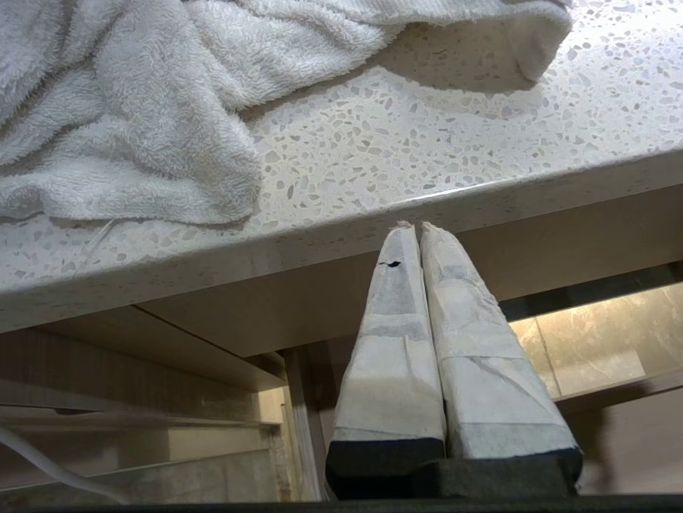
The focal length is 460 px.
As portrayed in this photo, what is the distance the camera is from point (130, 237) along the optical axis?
0.177m

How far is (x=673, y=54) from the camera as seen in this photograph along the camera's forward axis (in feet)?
0.622

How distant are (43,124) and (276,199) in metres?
0.086

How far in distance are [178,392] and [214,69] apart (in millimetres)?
368

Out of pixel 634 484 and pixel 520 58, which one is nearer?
pixel 520 58

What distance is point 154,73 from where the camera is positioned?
16.4 centimetres

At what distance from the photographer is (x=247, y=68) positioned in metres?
0.183

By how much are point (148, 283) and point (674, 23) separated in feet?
0.841

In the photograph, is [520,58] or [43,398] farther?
[43,398]

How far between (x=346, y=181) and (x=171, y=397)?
35.1 centimetres

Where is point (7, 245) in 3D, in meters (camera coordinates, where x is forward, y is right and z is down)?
(0.182, -0.125, -0.004)

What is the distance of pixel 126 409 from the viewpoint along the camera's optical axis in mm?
365

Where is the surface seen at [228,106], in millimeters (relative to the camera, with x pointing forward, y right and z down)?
(184, -44, -58)

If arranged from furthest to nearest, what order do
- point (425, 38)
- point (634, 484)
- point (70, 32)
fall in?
point (634, 484) > point (425, 38) > point (70, 32)

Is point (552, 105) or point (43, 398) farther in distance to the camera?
point (43, 398)

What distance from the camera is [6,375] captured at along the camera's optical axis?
10.00 inches

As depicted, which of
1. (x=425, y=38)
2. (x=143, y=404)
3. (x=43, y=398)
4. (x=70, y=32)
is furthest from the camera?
(x=143, y=404)

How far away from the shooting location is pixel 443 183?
175 mm

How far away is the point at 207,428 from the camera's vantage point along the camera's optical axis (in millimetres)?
542

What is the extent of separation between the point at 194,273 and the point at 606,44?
0.667ft

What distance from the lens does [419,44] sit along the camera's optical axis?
200 millimetres

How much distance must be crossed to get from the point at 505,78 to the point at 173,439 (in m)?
0.478

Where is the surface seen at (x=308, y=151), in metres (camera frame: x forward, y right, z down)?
(0.184, -0.013, -0.042)
